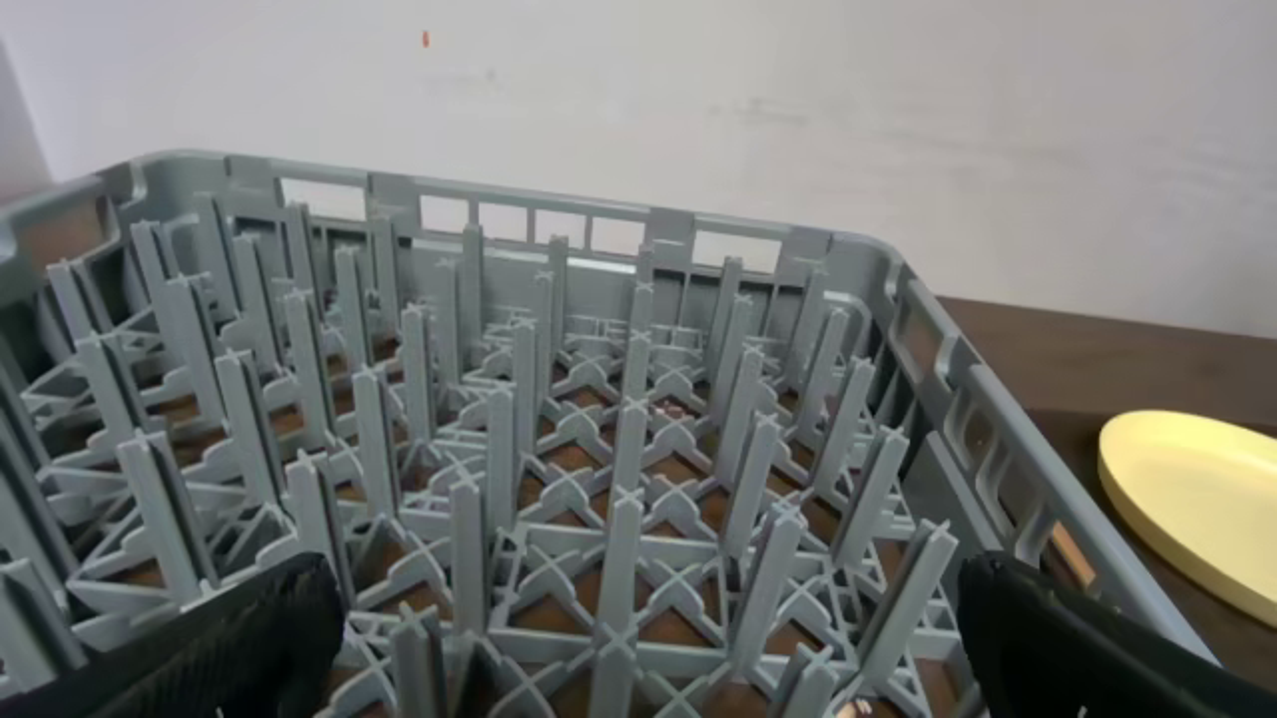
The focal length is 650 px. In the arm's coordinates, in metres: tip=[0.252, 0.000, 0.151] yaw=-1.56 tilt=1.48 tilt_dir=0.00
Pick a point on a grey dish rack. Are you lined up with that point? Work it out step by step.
Grey dish rack: pixel (579, 539)
Where the gripper would land if it went straight down: below the picture
Gap right in the picture ≈ -0.008 m
Gap up in the picture ≈ 0.146 m
Picture right, in the arm's axes = (cos(yaw), sin(yaw)) = (cos(-1.56), sin(-1.56)) = (0.011, -1.000)
Picture up, in the arm's axes = (-sin(yaw), cos(yaw)) = (1.000, 0.011)
Move = gap right · picture right + gap up · picture up = -0.008 · (0.011, -1.000) + 0.146 · (1.000, 0.011) = (0.146, 0.010) m
Target = tip + move = (0.252, 0.000) + (0.146, 0.010) = (0.398, 0.010) m
Distance to move = √(0.146² + 0.010²) = 0.146 m
Lined up (within 0.02 m)? 0.146 ≥ 0.02, so no
